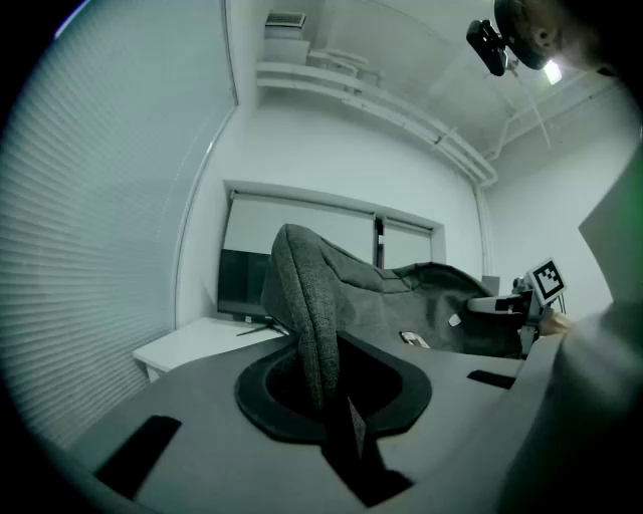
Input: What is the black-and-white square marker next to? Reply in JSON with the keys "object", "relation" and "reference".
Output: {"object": "black-and-white square marker", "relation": "next to", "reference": "person's hand"}
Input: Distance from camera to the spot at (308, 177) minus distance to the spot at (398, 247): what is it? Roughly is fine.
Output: -0.4 meters
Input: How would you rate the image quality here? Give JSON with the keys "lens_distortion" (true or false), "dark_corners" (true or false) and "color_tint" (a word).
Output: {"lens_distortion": true, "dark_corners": true, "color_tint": "greenish"}
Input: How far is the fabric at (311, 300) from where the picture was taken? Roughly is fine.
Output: 0.1 meters
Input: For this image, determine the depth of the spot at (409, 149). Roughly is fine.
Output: 1.4 meters
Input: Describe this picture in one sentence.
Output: A wide-angle view across a tabletop shows a dark grey fabric item standing up in front of the camera, in a white room with blinds on the left and a window at the back.
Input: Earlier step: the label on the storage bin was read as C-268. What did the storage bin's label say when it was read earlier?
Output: The storage bin's label said C-268.
